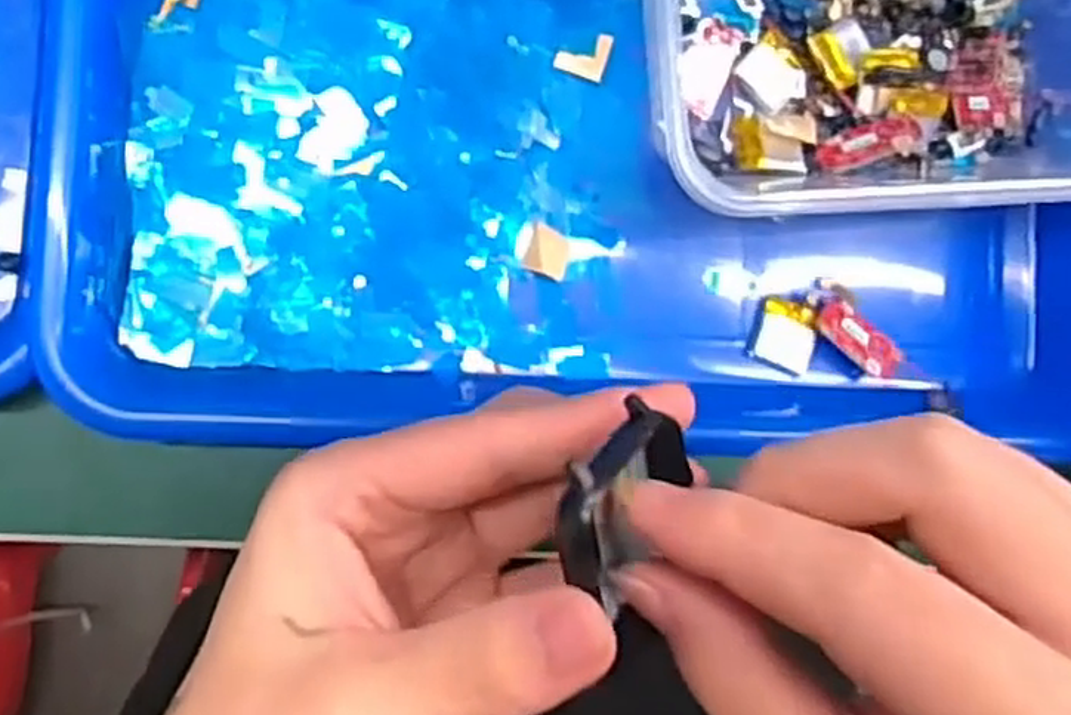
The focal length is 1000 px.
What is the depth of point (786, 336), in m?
0.317
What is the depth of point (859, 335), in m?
0.318
